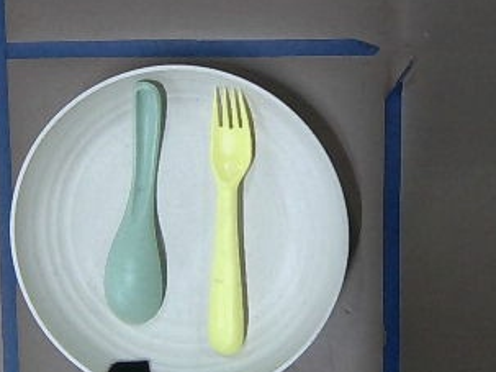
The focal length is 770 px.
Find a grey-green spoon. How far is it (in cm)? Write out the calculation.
Pixel: (135, 269)
Endpoints: (135, 92), (135, 323)
Apparent span = 323 − 92 = 231 px
True span ≈ 14.6 cm
Distance = focal length × true span ÷ apparent span = 770 × 14.6 ÷ 231 = 48.7 cm
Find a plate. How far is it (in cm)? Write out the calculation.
Pixel: (74, 182)
Endpoints: (12, 234), (347, 234)
Apparent span = 347 − 12 = 335 px
True span ≈ 20.3 cm
Distance = focal length × true span ÷ apparent span = 770 × 20.3 ÷ 335 = 46.7 cm
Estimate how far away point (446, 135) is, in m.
0.460
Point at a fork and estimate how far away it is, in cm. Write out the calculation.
Pixel: (229, 122)
Endpoints: (229, 354), (232, 89)
Apparent span = √((232 − 229)² + (354 − 89)²) = 265 px
True span ≈ 16.2 cm
Distance = focal length × true span ÷ apparent span = 770 × 16.2 ÷ 265 = 47.1 cm
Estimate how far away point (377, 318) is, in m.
0.476
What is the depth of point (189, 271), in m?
0.480
